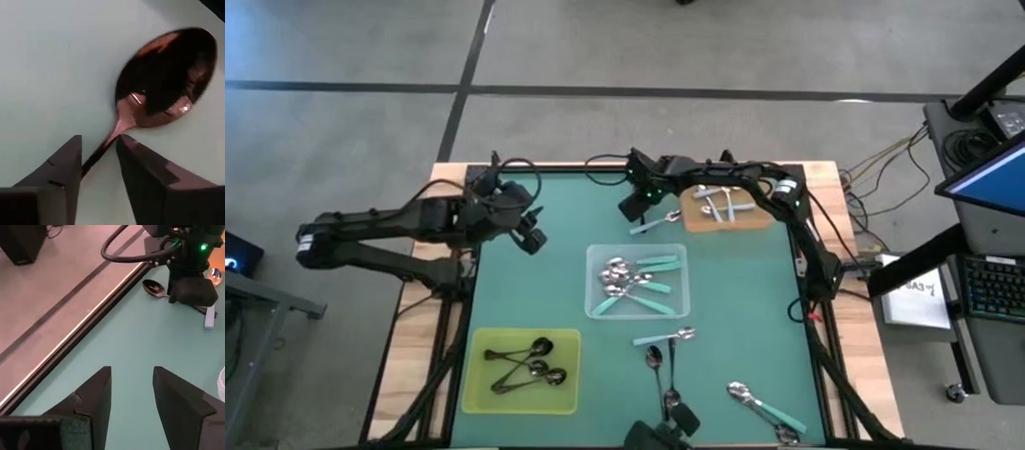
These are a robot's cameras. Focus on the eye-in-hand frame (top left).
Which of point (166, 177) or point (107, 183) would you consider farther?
point (107, 183)

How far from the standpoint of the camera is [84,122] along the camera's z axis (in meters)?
0.108

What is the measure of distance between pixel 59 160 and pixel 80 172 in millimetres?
19

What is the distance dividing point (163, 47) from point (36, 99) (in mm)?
70

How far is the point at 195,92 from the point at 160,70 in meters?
0.020

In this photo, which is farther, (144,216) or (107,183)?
(107,183)

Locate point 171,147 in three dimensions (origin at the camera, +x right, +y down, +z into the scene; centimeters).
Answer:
(3.1, 1.8, 11.2)

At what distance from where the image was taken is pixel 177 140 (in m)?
0.113

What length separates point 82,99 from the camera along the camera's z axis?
0.108 meters

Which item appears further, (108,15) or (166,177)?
(108,15)

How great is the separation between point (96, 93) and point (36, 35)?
0.045 m

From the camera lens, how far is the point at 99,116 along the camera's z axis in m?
0.109

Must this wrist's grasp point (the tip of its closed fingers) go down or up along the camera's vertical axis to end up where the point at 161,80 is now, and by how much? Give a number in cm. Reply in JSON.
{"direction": "up", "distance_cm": 3.4}

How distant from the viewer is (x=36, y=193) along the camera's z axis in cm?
3.2

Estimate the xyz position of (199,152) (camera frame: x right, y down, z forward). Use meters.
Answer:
(0.046, 0.021, 0.114)

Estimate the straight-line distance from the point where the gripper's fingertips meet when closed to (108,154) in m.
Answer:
0.004

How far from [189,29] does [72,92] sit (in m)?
0.065

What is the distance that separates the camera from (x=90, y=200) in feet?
0.353

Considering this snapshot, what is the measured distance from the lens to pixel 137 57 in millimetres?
103

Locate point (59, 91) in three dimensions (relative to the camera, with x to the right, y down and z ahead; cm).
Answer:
(-2.9, -1.1, 10.6)

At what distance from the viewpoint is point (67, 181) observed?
59 millimetres

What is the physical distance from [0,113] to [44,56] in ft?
0.128

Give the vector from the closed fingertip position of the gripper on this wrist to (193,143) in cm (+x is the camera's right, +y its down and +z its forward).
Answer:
(4.6, -0.2, 0.4)

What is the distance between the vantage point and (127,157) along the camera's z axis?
0.093 meters

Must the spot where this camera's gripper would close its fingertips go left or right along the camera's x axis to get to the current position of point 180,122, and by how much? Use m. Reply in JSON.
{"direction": "right", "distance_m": 0.039}
